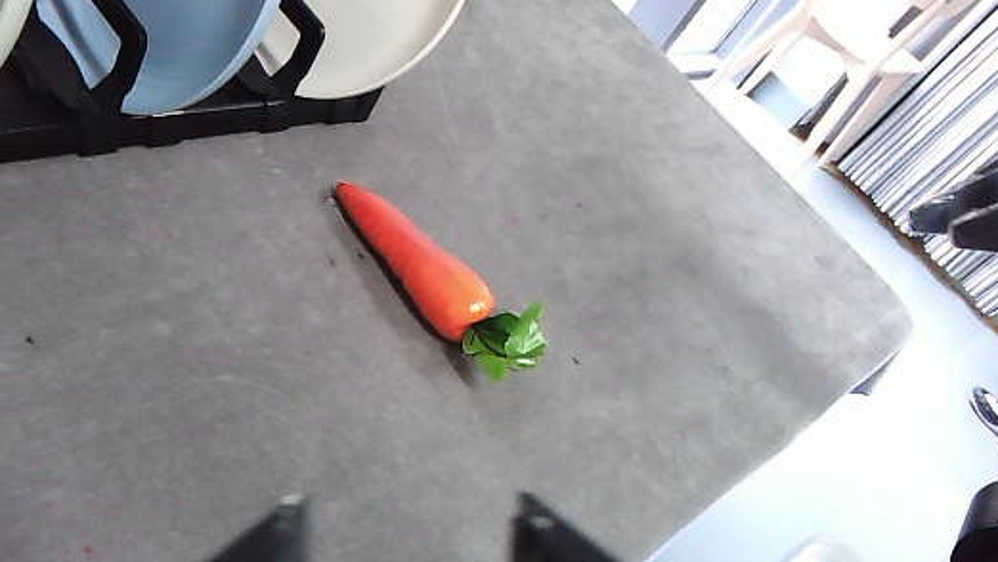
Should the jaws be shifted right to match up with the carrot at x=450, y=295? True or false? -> true
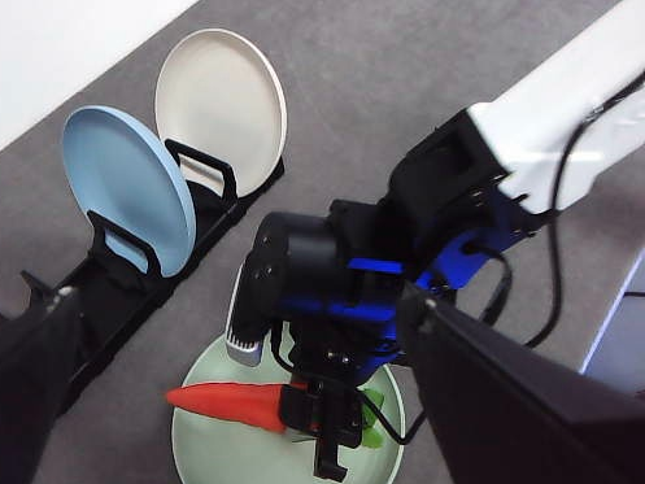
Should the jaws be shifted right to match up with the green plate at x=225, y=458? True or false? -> false
